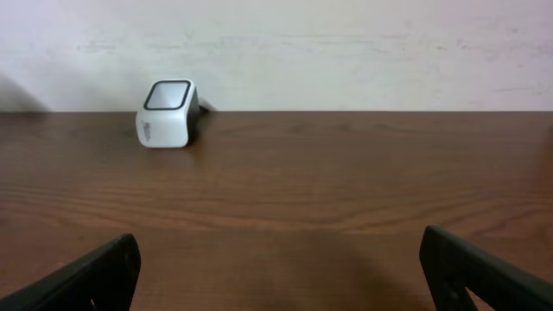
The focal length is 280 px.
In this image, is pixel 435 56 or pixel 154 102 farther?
pixel 435 56

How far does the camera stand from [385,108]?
1.963 ft

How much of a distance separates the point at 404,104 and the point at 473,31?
171 mm

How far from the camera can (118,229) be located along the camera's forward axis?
1.066 ft

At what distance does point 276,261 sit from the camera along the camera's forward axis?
0.282 m

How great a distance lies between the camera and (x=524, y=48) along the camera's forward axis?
1.715 feet

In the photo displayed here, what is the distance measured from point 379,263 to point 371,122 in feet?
1.093

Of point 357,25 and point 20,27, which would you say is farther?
point 20,27

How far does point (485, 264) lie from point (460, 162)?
423mm

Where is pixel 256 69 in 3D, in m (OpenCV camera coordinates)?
(-0.036, -0.172, 0.570)

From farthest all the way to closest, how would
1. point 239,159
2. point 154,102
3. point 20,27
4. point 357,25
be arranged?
1. point 20,27
2. point 357,25
3. point 154,102
4. point 239,159

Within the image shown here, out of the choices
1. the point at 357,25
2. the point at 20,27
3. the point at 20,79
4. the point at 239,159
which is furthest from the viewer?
the point at 20,79

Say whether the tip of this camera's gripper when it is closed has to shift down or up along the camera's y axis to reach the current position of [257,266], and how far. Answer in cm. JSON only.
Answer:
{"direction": "down", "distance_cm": 7.6}

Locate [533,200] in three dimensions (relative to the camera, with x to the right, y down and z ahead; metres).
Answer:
(0.323, 0.058, 0.345)

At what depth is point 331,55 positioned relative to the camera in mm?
547

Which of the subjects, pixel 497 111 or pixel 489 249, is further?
pixel 497 111

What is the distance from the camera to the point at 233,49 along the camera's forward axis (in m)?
0.552

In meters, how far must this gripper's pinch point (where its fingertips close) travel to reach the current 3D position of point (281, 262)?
0.200

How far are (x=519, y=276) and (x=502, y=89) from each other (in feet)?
2.188

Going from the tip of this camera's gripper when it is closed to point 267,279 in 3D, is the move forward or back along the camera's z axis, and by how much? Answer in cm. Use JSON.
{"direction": "forward", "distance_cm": 17.0}

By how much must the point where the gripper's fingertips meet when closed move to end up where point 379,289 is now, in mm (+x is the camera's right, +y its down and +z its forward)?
(96, 88, 156)

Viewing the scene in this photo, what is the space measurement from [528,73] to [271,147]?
0.529 meters

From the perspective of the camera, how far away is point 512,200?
1.137 feet

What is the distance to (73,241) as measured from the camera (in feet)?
1.022

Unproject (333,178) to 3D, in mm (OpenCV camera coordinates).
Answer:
(84, 34, 397)

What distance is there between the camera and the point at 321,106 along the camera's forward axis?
604 millimetres

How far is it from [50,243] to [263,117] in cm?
40.2
